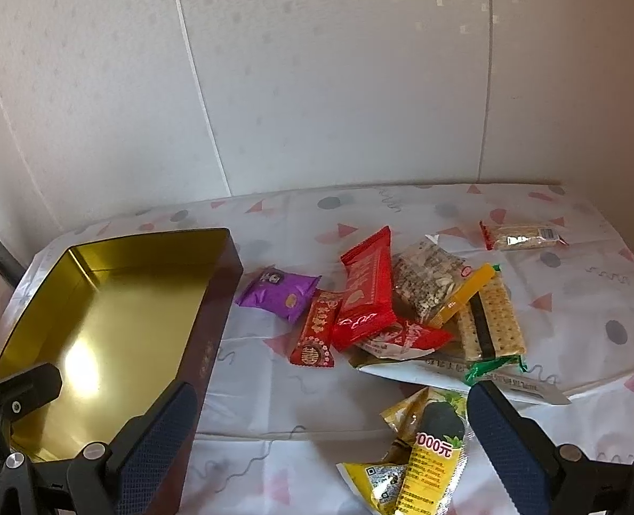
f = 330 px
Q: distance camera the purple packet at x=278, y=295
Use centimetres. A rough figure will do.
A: 30 cm
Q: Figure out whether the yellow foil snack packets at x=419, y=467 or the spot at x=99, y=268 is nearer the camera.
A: the yellow foil snack packets at x=419, y=467
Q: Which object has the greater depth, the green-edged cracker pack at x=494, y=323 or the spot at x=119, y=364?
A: the spot at x=119, y=364
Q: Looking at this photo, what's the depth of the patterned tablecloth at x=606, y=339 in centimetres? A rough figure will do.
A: 22 cm
